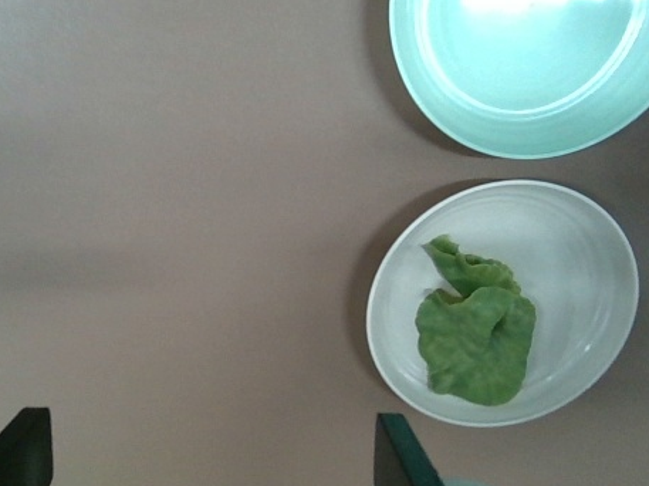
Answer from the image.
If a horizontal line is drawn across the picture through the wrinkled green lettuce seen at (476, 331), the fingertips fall below it.
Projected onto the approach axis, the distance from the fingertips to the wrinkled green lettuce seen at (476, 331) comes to 23cm.
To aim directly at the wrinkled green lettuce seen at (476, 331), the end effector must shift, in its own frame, down.
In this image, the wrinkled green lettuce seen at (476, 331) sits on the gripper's right.
